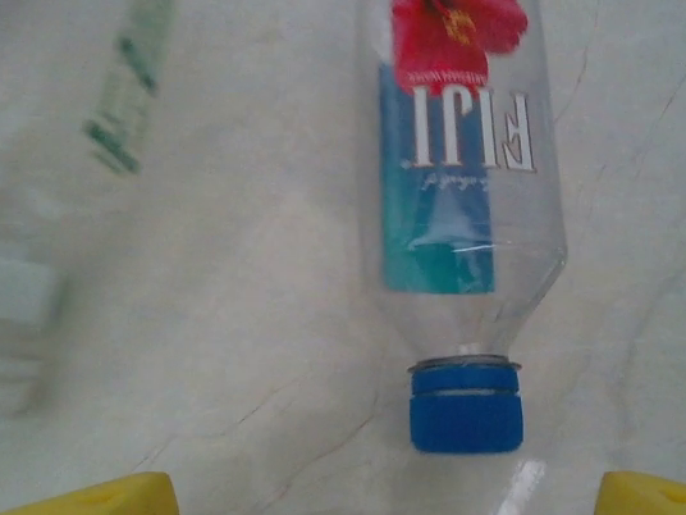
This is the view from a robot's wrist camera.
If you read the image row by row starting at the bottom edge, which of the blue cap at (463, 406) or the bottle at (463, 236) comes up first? The blue cap
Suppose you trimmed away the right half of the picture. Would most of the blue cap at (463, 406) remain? No
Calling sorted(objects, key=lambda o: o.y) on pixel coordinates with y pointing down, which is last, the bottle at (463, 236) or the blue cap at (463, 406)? The blue cap
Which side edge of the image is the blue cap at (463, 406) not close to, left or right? Left
